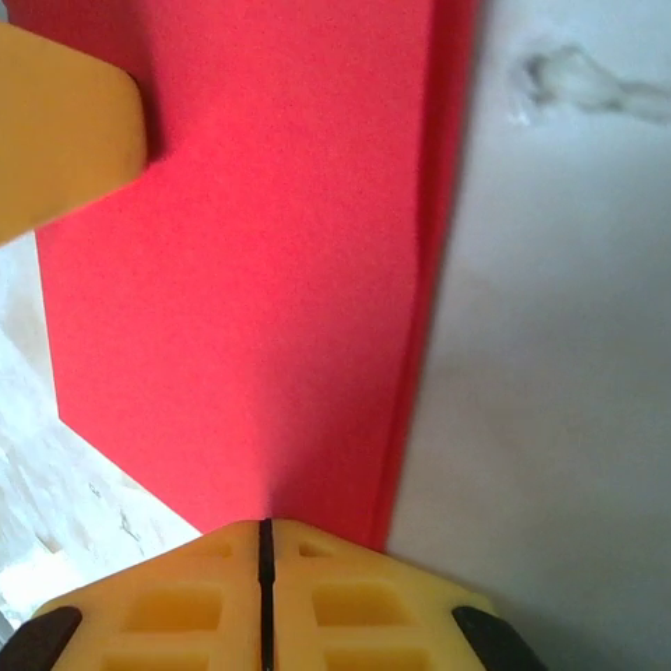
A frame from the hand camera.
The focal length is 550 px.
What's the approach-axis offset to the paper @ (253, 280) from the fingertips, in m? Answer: About 0.007 m.
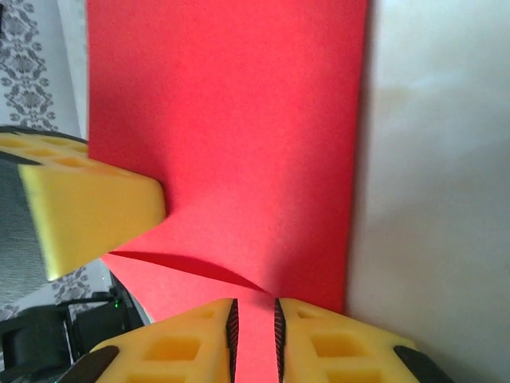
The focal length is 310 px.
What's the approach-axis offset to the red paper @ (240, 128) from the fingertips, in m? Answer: About 0.018 m.
